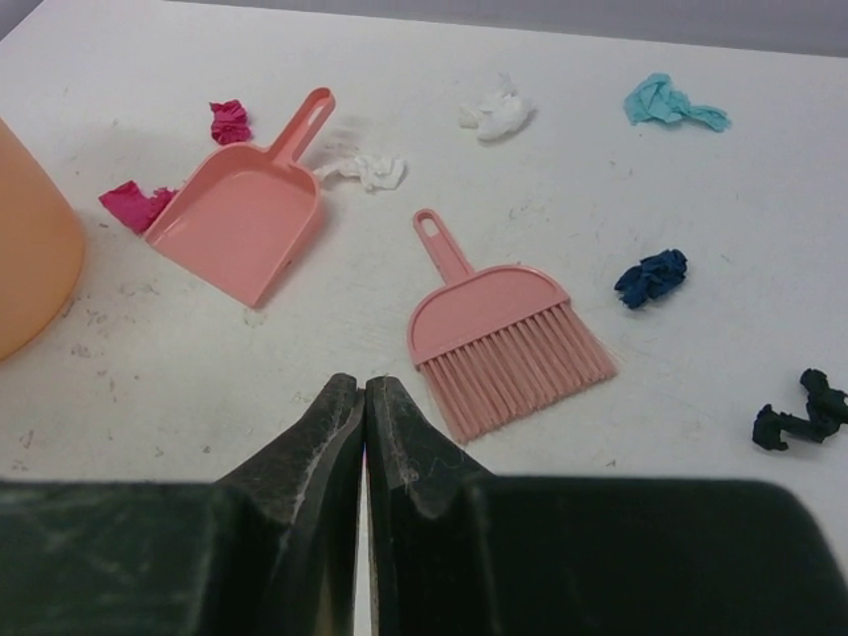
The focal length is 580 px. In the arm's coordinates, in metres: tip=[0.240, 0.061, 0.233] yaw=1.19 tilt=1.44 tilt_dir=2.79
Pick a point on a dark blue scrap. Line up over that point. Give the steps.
Dark blue scrap: at (653, 277)
Spot straight below the gripper: (448, 553)
Error right in the picture ≈ 0.155 m
Error up in the picture ≈ 0.168 m
Picture right, in the arm's axes = (cos(yaw), sin(yaw)) = (cos(1.19), sin(1.19)) = (0.372, 0.928)
Picture up, in the arm's axes = (-sin(yaw), cos(yaw)) = (-0.928, 0.372)
Move = error right × picture right + error up × picture up = 0.155 × (0.372, 0.928) + 0.168 × (-0.928, 0.372) = (-0.098, 0.206) m
New position = tip + move = (0.240, 0.061) + (-0.098, 0.206) = (0.142, 0.267) m
Length of the move = √((-0.098)² + 0.206²) = 0.228 m
Lined up to begin with (within 0.02 m)? 0.228 ≥ 0.02, so no
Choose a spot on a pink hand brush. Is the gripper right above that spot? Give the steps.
Pink hand brush: at (505, 351)
Spot straight below the gripper: (448, 553)
Error right in the picture ≈ 0.050 m
Error up in the picture ≈ 0.131 m
Picture right, in the arm's axes = (cos(yaw), sin(yaw)) = (cos(1.19), sin(1.19)) = (0.372, 0.928)
Picture up, in the arm's axes = (-sin(yaw), cos(yaw)) = (-0.928, 0.372)
Move = error right × picture right + error up × picture up = 0.050 × (0.372, 0.928) + 0.131 × (-0.928, 0.372) = (-0.103, 0.095) m
New position = tip + move = (0.240, 0.061) + (-0.103, 0.095) = (0.137, 0.156) m
Length of the move = √((-0.103)² + 0.095²) = 0.140 m
Lined up (within 0.02 m)? 0.140 ≥ 0.02, so no
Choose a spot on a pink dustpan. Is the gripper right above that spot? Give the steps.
Pink dustpan: at (240, 221)
Spot straight below the gripper: (448, 553)
Error right in the picture ≈ -0.166 m
Error up in the picture ≈ 0.287 m
Picture right, in the arm's axes = (cos(yaw), sin(yaw)) = (cos(1.19), sin(1.19)) = (0.372, 0.928)
Picture up, in the arm's axes = (-sin(yaw), cos(yaw)) = (-0.928, 0.372)
Move = error right × picture right + error up × picture up = -0.166 × (0.372, 0.928) + 0.287 × (-0.928, 0.372) = (-0.328, -0.047) m
New position = tip + move = (0.240, 0.061) + (-0.328, -0.047) = (-0.088, 0.014) m
Length of the move = √((-0.328)² + (-0.047)²) = 0.331 m
Lined up (within 0.02 m)? 0.331 ≥ 0.02, so no
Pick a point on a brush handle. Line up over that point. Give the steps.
Brush handle: at (447, 257)
Spot straight below the gripper: (448, 553)
Error right in the picture ≈ 0.016 m
Error up in the picture ≈ 0.219 m
Picture right, in the arm's axes = (cos(yaw), sin(yaw)) = (cos(1.19), sin(1.19)) = (0.372, 0.928)
Picture up, in the arm's axes = (-sin(yaw), cos(yaw)) = (-0.928, 0.372)
Move = error right × picture right + error up × picture up = 0.016 × (0.372, 0.928) + 0.219 × (-0.928, 0.372) = (-0.197, 0.096) m
New position = tip + move = (0.240, 0.061) + (-0.197, 0.096) = (0.043, 0.157) m
Length of the move = √((-0.197)² + 0.096²) = 0.219 m
Lined up to begin with (within 0.02 m)? 0.219 ≥ 0.02, so no
